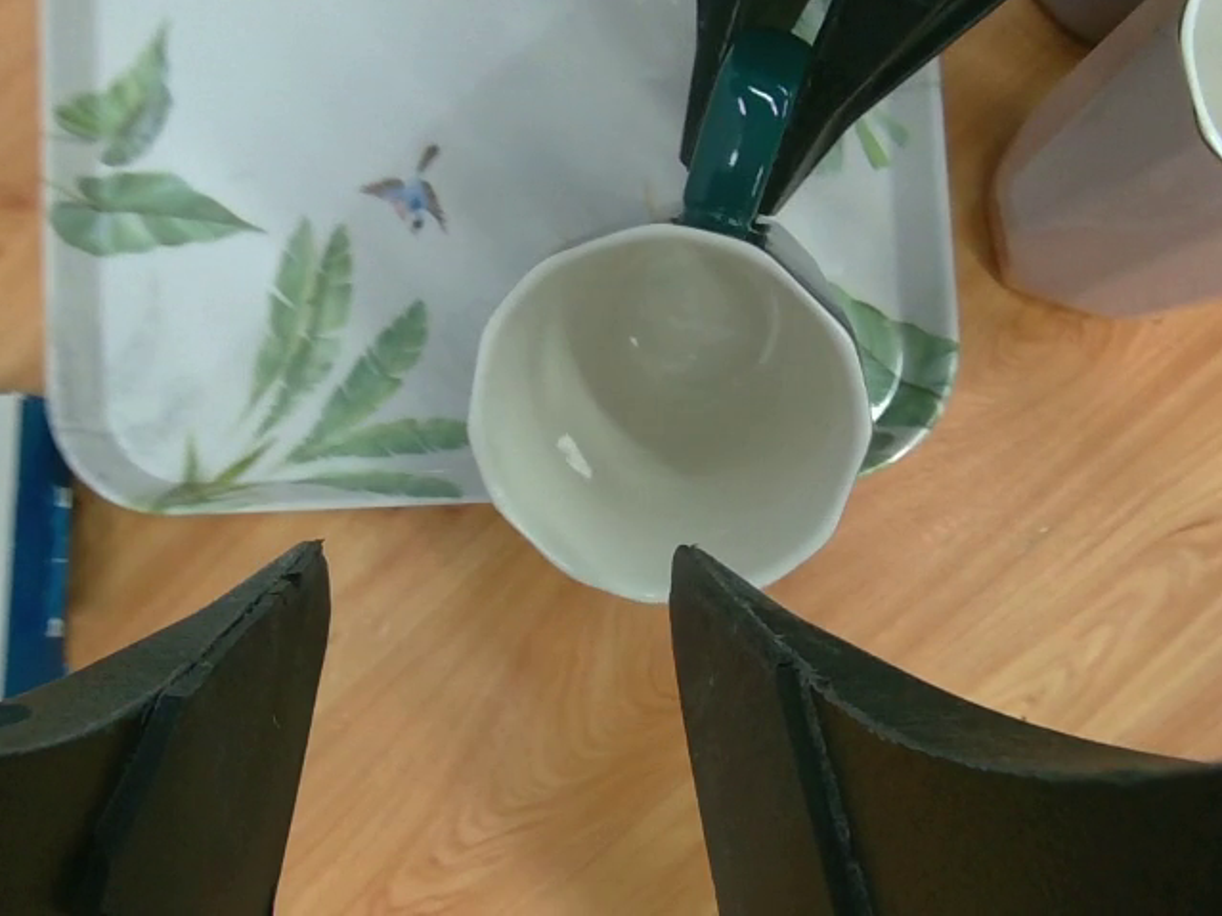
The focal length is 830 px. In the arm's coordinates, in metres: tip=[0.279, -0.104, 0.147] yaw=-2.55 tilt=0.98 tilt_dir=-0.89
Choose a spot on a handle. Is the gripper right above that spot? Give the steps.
Handle: at (767, 56)
Where the gripper would land: (546, 549)
Gap right in the picture ≈ 0.049 m
Gap up in the picture ≈ 0.095 m
Picture right, in the arm's axes = (cos(yaw), sin(yaw)) = (cos(-2.55), sin(-2.55)) = (-0.830, -0.558)
Picture up, in the arm's axes = (-sin(yaw), cos(yaw)) = (0.558, -0.830)
Move = gap right × picture right + gap up × picture up = 0.049 × (-0.830, -0.558) + 0.095 × (0.558, -0.830) = (0.012, -0.106) m
New position = tip + move = (0.279, -0.104) + (0.012, -0.106) = (0.291, -0.210) m
Length of the move = √(0.012² + (-0.106)²) = 0.107 m
Lined up (within 0.02 m)? 0.107 ≥ 0.02, so no
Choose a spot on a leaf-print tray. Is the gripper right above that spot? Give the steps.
Leaf-print tray: at (329, 159)
Where the gripper would land: (546, 549)
Gap right in the picture ≈ -0.079 m
Gap up in the picture ≈ 0.137 m
Picture right, in the arm's axes = (cos(yaw), sin(yaw)) = (cos(-2.55), sin(-2.55)) = (-0.830, -0.558)
Picture up, in the arm's axes = (-sin(yaw), cos(yaw)) = (0.558, -0.830)
Move = gap right × picture right + gap up × picture up = -0.079 × (-0.830, -0.558) + 0.137 × (0.558, -0.830) = (0.142, -0.070) m
New position = tip + move = (0.279, -0.104) + (0.142, -0.070) = (0.421, -0.174) m
Length of the move = √(0.142² + (-0.070)²) = 0.158 m
Lined up (within 0.02 m)? 0.158 ≥ 0.02, so no
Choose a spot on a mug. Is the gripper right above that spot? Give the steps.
Mug: at (672, 417)
Where the gripper would land: (546, 549)
Gap right in the picture ≈ 0.034 m
Gap up in the picture ≈ 0.031 m
Picture right, in the arm's axes = (cos(yaw), sin(yaw)) = (cos(-2.55), sin(-2.55)) = (-0.830, -0.558)
Picture up, in the arm's axes = (-sin(yaw), cos(yaw)) = (0.558, -0.830)
Move = gap right × picture right + gap up × picture up = 0.034 × (-0.830, -0.558) + 0.031 × (0.558, -0.830) = (-0.011, -0.045) m
New position = tip + move = (0.279, -0.104) + (-0.011, -0.045) = (0.268, -0.149) m
Length of the move = √((-0.011)² + (-0.045)²) = 0.046 m
Lined up (within 0.02 m)? 0.046 ≥ 0.02, so no
